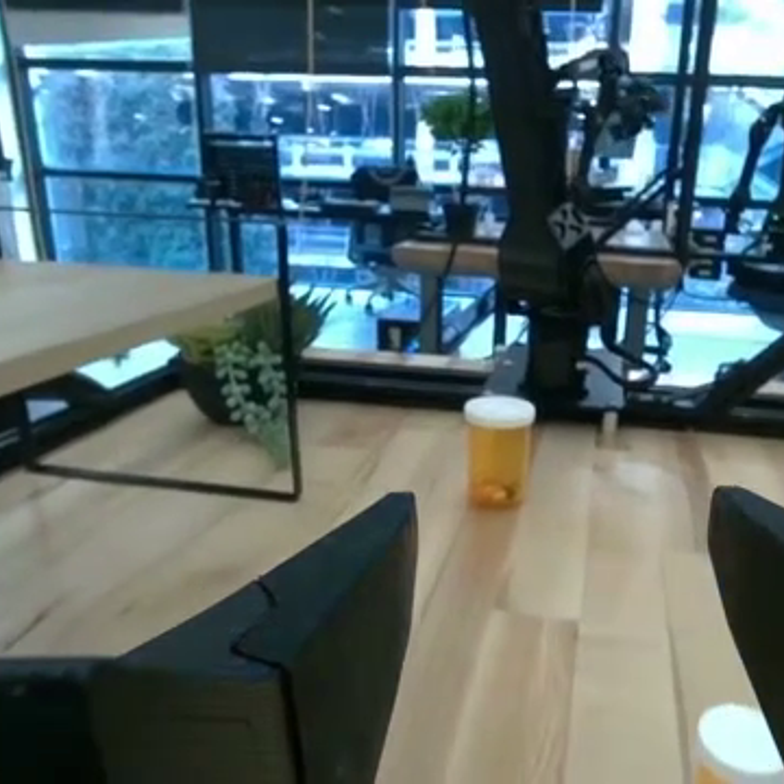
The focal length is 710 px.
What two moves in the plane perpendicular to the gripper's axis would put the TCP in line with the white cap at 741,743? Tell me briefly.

It's 2.3 in right and 4.1 in down.

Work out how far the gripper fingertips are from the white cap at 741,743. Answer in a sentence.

Measured from the fingertips, the white cap at 741,743 is 5.2 in away.

